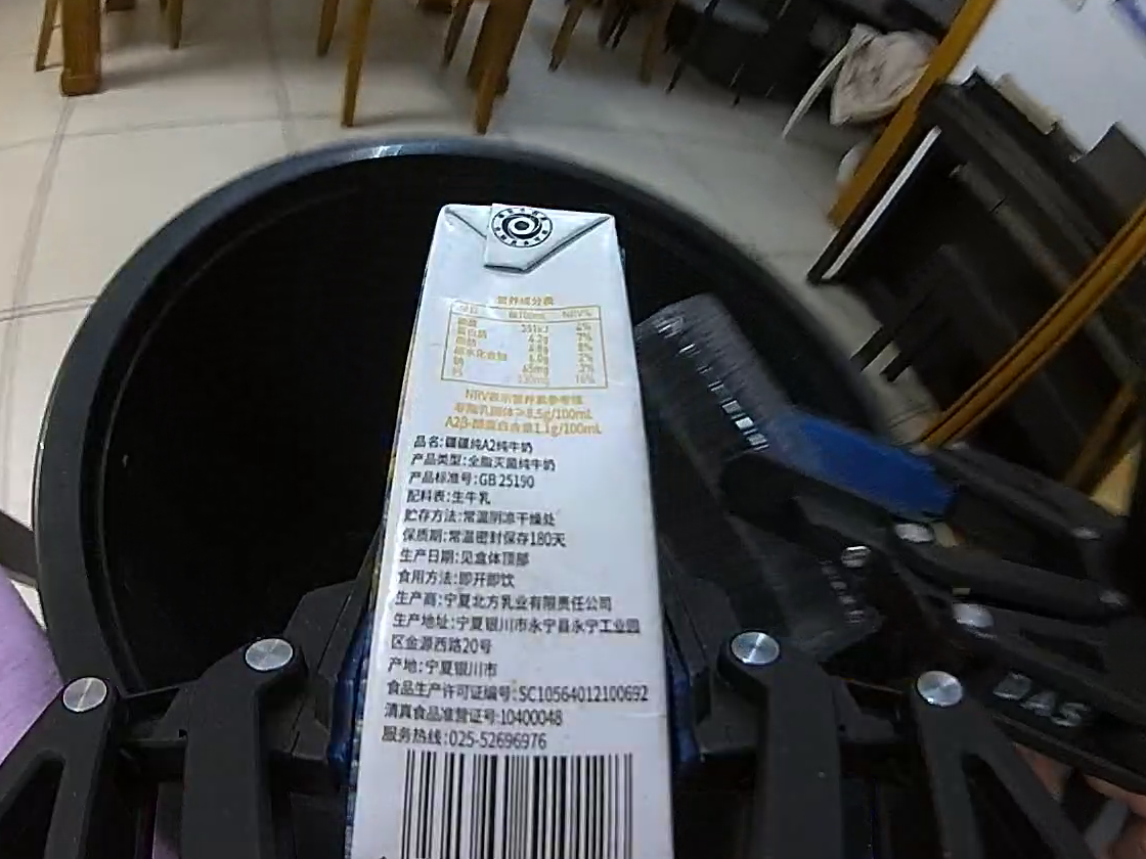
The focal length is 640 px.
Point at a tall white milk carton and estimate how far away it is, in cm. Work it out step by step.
Pixel: (523, 515)
Opposite edges: (378, 550), (657, 550)
Span in pixels = 657 - 378 = 279 px
Physical span ≈ 3.9 cm
Distance = focal length * physical span / span in pixels = 640 * 3.9 / 279 = 8.9 cm
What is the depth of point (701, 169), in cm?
202.7
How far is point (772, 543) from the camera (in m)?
0.12
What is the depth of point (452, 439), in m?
0.10
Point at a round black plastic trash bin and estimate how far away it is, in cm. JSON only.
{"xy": [88, 434], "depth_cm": 11.8}
